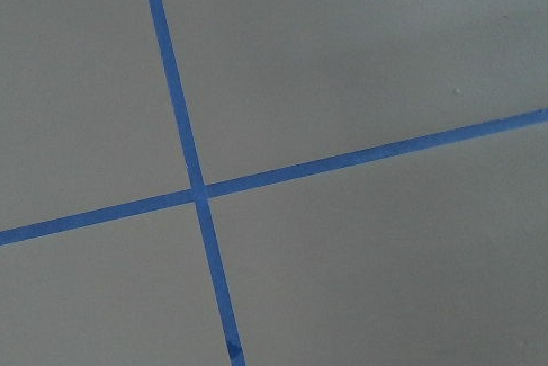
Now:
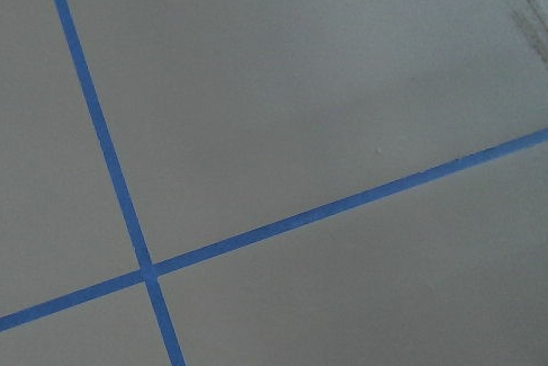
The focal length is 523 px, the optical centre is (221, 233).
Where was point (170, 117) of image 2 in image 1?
[238, 31]
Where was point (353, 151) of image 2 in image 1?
[430, 88]
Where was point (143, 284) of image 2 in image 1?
[193, 204]
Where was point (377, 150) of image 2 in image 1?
[456, 90]
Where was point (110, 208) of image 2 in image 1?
[166, 122]
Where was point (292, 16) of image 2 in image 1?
out of view
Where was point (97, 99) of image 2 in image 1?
[163, 4]
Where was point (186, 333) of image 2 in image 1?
[232, 259]
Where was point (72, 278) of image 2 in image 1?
[121, 190]
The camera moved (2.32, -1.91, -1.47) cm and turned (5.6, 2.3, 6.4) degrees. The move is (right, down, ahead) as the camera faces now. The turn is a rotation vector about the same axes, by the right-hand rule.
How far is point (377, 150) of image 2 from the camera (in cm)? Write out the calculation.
In image 1: (456, 90)
Lens distortion: small
Without the rotation = (456, 90) rotated by (-5.6, -2.3, -6.4) degrees = (412, 122)
Shift in x = 412 - 377 = 35 px
Pixels from centre = 412 - 221 = 191 px
Depth = (focal length * move right - pixels from centre * move ahead) / shift = (523 * 2.32 - 191 * (-1.47)) / 35 = (1213.36 - (-280.77)) / 35 = 1494.13 / 35 = 42.7 cm
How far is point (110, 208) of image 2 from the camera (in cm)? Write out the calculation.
In image 1: (166, 122)
Lens distortion: small
Without the rotation = (166, 122) rotated by (-5.6, -2.3, -6.4) degrees = (137, 182)
Shift in x = 137 - 110 = 27 px
Pixels from centre = 137 - 221 = -84 px
Depth = (focal length * move right - pixels from centre * move ahead) / shift = (523 * 2.32 - (-84) * (-1.47)) / 27 = (1213.36 - 123.48) / 27 = 1089.88 / 27 = 40.4 cm
